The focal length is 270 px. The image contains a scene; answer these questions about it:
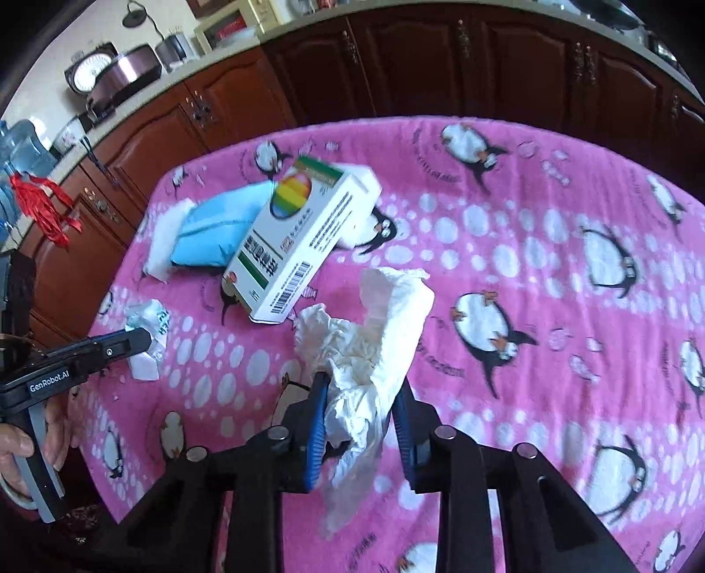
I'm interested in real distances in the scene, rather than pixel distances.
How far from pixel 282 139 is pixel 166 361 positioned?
0.243 metres

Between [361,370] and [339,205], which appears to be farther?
[339,205]

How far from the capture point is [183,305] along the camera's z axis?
0.224 metres

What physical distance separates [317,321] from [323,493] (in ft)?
0.305

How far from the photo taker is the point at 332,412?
0.095m

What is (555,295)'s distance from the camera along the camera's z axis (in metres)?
0.138

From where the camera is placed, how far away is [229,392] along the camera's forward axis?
0.542 ft

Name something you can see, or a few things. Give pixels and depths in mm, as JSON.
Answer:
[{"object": "box", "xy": [295, 238], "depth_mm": 150}, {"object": "crumpled white tissue", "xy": [370, 348], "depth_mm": 113}]

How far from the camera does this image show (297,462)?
0.070m

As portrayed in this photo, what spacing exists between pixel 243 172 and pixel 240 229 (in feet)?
0.371

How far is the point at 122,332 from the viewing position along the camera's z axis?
0.150 metres

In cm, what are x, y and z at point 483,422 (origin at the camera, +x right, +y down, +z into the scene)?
(6.5, 5.5, 11.9)

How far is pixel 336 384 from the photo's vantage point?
105 mm

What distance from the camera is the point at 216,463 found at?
66 millimetres

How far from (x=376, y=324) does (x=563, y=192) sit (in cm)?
17.3

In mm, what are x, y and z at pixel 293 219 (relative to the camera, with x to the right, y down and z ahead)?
(-36, -55, 152)

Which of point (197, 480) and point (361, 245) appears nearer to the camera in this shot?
point (197, 480)

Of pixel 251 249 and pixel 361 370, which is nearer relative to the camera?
pixel 361 370
